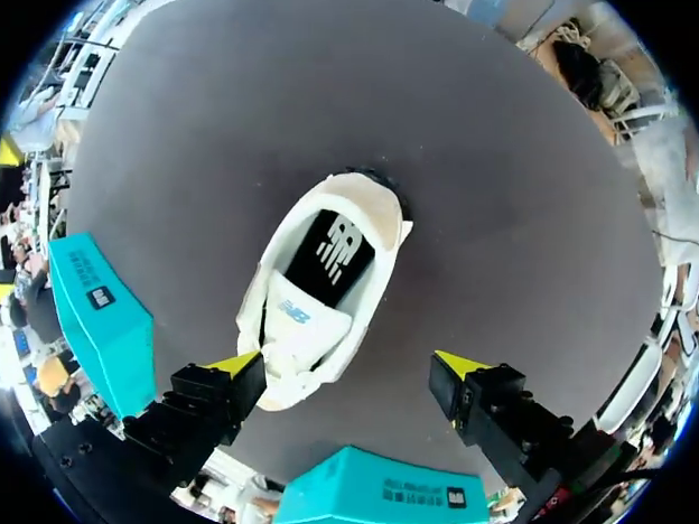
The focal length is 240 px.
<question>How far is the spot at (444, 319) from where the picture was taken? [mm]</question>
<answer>244 mm</answer>
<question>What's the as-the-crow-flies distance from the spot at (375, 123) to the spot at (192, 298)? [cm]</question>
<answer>32.6 cm</answer>
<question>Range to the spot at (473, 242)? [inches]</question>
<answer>8.8 in</answer>
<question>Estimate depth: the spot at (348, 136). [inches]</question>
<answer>8.5 in</answer>
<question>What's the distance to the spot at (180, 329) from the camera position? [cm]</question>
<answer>30.3 cm</answer>
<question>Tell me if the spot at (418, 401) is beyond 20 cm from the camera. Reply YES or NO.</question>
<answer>YES</answer>
